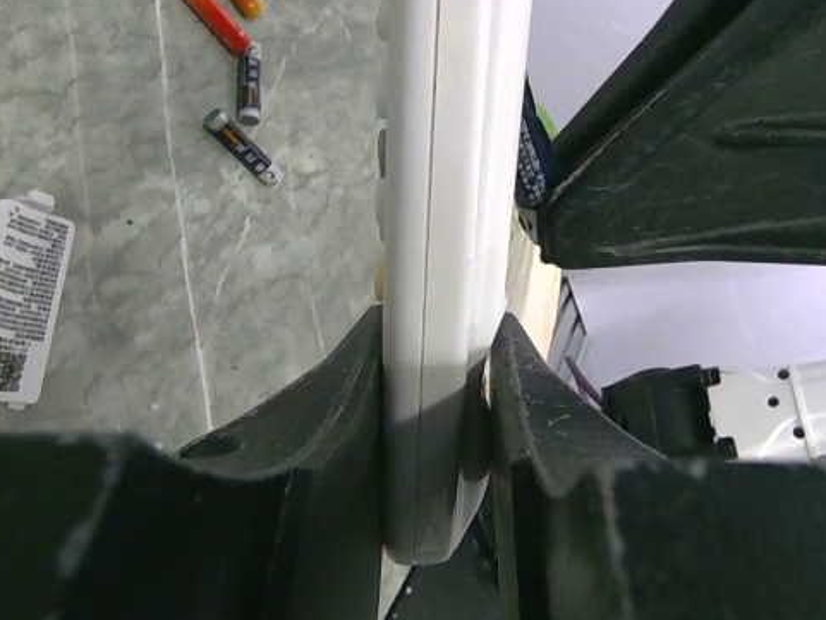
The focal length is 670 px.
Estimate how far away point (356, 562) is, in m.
0.096
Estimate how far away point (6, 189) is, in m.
0.199
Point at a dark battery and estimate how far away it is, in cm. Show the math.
Pixel: (239, 145)
Opposite edges: (209, 113), (278, 183)
Size in the image = √((278 - 209)² + (183 - 113)²) = 98 px
Real size ≈ 4.4 cm
Distance from the camera = focal length × real size / size in the image = 670 × 4.4 / 98 = 30.1 cm
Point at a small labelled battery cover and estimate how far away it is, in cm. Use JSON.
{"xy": [2, 352], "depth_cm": 18.4}
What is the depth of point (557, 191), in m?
0.118
